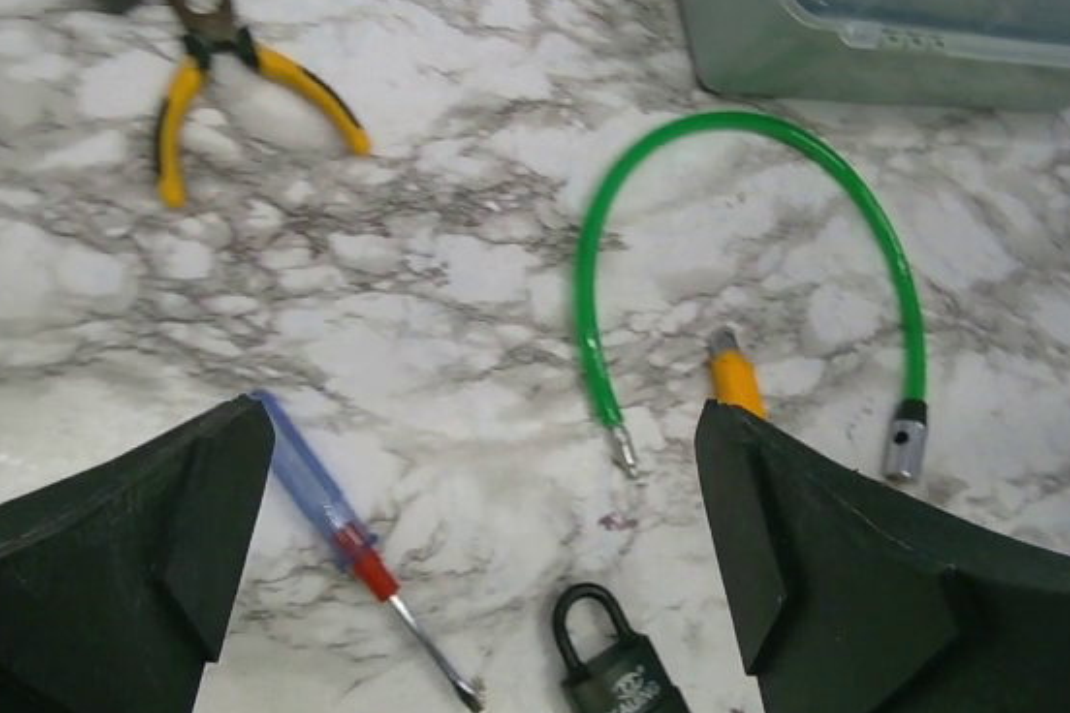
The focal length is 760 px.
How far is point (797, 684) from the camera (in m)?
0.104
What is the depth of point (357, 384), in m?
0.402
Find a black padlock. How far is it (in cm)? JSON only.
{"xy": [623, 698], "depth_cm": 38.7}
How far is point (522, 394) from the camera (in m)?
0.434
